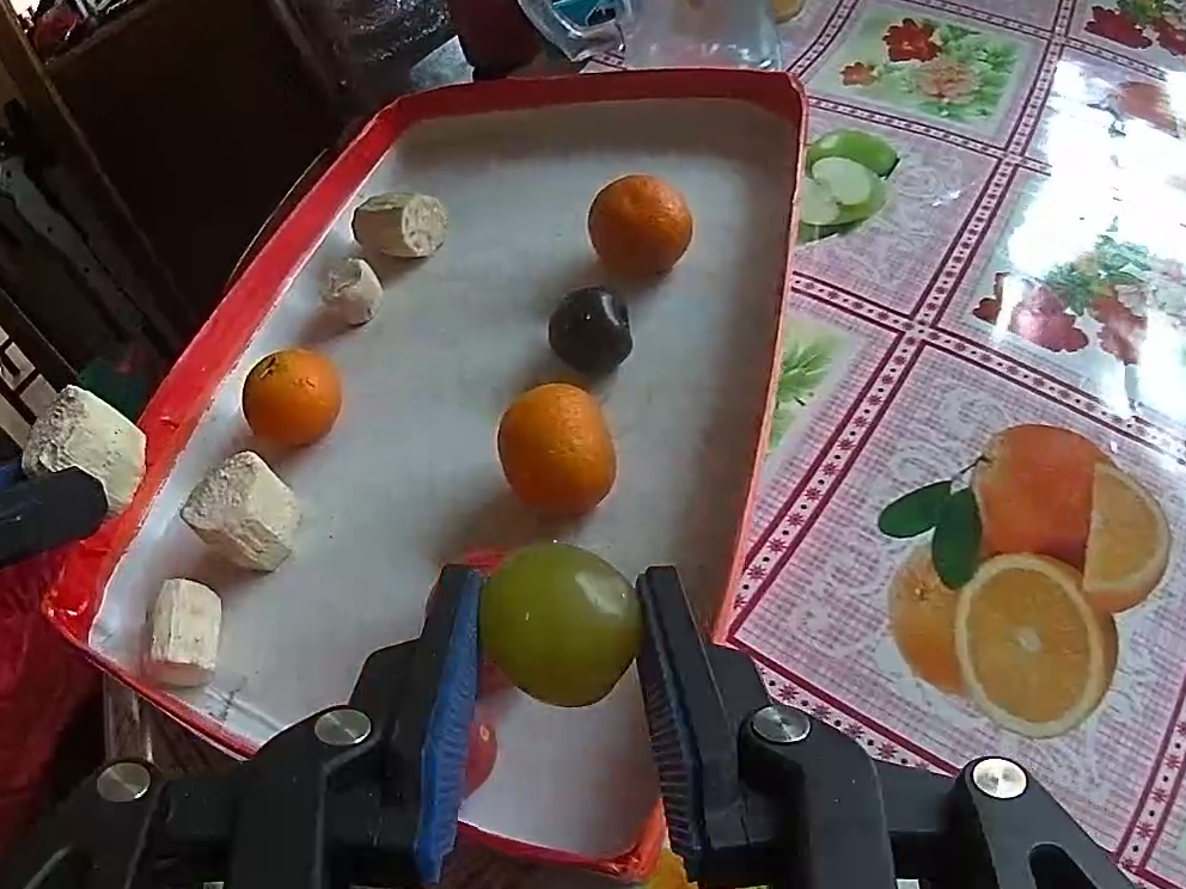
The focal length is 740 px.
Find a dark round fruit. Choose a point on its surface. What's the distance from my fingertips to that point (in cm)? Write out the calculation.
Where the fingertips would meet: at (560, 599), depth: about 12.9 cm
Dark round fruit: at (590, 329), depth: about 22.3 cm
Ahead = object depth - fingertip depth = 22.3 - 12.9 = 9.4 cm
Right of the fingertips: about 1.0 cm
Down from the fingertips: about -5.7 cm
Distance = sqrt(ahead^2 + right^2 + down^2) = sqrt(9.4^2 + 1.0^2 + (-5.7)^2) = 11.0 cm
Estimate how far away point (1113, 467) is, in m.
0.165
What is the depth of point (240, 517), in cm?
19.5
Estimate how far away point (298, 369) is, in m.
0.233
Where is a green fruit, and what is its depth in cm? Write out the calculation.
Position in the image: (562, 621)
Opposite edges: (517, 688), (598, 557)
Size in the image = sqrt((598 - 517)^2 + (688 - 557)^2) = 154 px
Physical size: about 2.4 cm
Distance from the camera = focal length * physical size / size in the image = 740 * 2.4 / 154 = 11.5 cm
